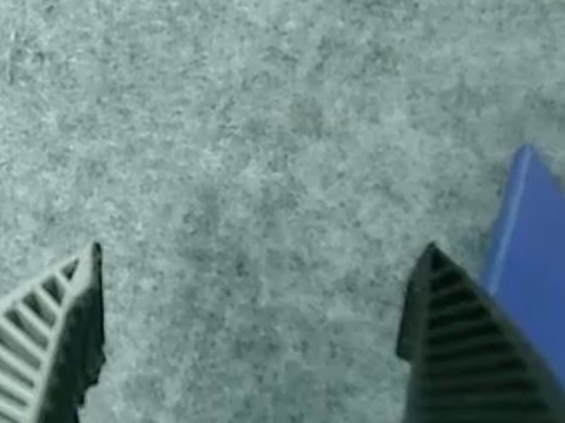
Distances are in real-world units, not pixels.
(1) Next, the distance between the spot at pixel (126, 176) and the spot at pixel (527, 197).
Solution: 2.9 in.
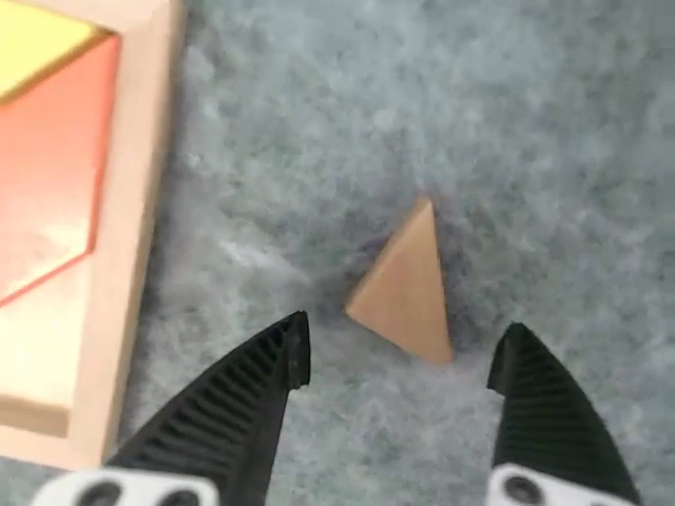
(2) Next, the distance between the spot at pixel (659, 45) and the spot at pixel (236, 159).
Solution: 4.1 in.
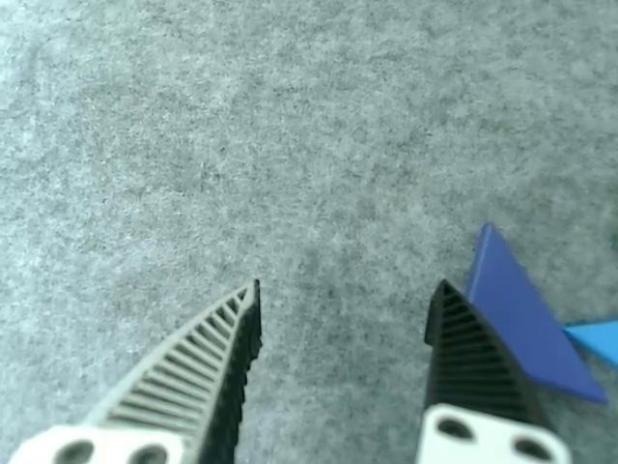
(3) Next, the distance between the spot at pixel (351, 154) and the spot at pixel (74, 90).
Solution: 4.8 in.
